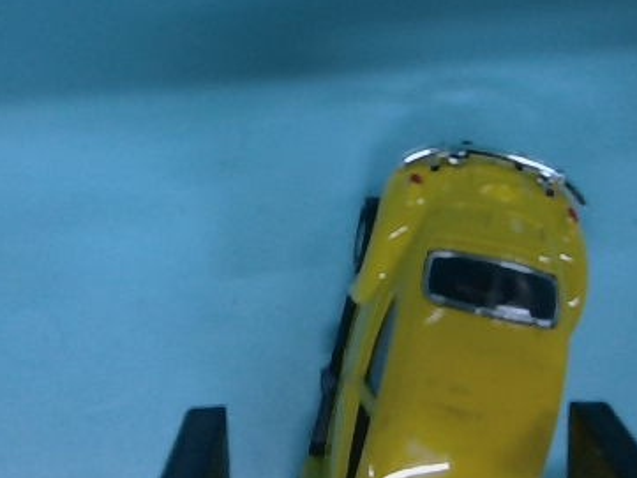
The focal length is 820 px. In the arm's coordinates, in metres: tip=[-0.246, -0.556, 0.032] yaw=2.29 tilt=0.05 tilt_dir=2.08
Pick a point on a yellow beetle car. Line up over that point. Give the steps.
Yellow beetle car: at (443, 376)
Spot straight below the gripper: (397, 449)
Error right in the image ≈ 0.008 m
Error up in the image ≈ 0.018 m
Image right, in the arm's axes = (cos(yaw), sin(yaw)) = (cos(2.29), sin(2.29)) = (-0.659, 0.752)
Image up, in the arm's axes = (-sin(yaw), cos(yaw)) = (-0.752, -0.659)
Move = error right * image right + error up * image up = 0.008 * (-0.659, 0.752) + 0.018 * (-0.752, -0.659) = (-0.019, -0.006) m
New position = tip + move = (-0.246, -0.556) + (-0.019, -0.006) = (-0.265, -0.562) m
Length of the move = sqrt((-0.019)^2 + (-0.006)^2) = 0.01992 m
Lined up already (within 0.02 m)? 0.01992 < 0.02, so yes
